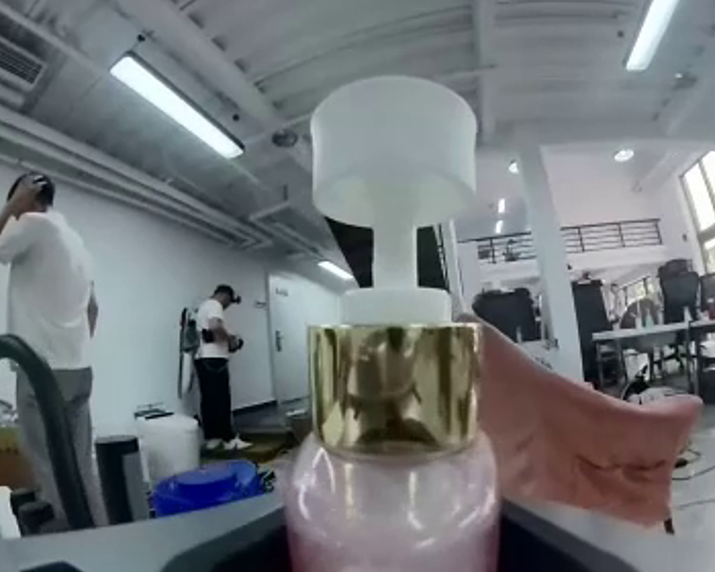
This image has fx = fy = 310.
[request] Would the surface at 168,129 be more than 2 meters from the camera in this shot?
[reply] Yes
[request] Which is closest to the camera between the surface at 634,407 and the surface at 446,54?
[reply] The surface at 634,407
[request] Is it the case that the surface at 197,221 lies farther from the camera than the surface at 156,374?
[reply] Yes
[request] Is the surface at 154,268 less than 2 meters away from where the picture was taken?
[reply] No
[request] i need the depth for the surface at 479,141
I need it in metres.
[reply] Around 2.77 meters
